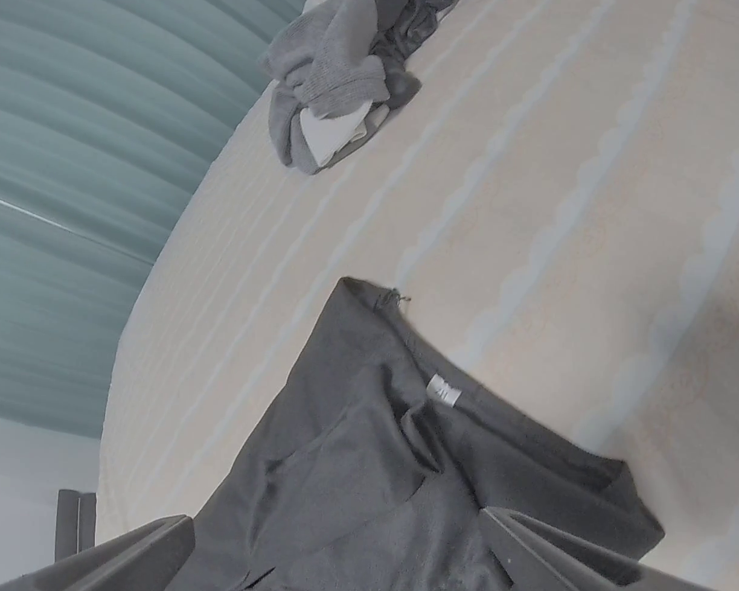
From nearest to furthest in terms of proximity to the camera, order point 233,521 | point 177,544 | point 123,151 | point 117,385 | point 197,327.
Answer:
1. point 177,544
2. point 233,521
3. point 197,327
4. point 117,385
5. point 123,151

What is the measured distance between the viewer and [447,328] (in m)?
0.183

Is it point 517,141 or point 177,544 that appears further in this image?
point 517,141

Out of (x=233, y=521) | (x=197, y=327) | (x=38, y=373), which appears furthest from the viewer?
(x=38, y=373)

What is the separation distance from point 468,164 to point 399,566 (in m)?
0.257

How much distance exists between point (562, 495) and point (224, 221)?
645 mm

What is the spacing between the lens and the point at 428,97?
0.991 feet

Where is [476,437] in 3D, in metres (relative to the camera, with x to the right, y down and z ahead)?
(0.053, 0.065, 0.137)

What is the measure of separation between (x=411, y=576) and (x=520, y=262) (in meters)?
0.170

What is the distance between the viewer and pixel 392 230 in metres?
0.251

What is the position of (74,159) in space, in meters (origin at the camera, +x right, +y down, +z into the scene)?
(-1.253, -0.683, 1.003)

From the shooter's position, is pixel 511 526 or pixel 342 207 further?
pixel 342 207

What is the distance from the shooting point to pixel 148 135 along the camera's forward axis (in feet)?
3.746

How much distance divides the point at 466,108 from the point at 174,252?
946 millimetres

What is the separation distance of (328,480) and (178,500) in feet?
0.997

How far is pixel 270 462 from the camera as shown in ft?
0.638

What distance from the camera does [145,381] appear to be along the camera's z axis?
0.590 m

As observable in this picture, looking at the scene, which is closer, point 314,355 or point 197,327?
point 314,355

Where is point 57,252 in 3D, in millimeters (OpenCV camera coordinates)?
(-1520, -303, 1122)

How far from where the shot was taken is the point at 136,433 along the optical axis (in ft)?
1.669

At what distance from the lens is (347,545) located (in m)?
0.132

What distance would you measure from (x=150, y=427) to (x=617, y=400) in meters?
0.647

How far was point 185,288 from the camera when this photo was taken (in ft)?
1.979
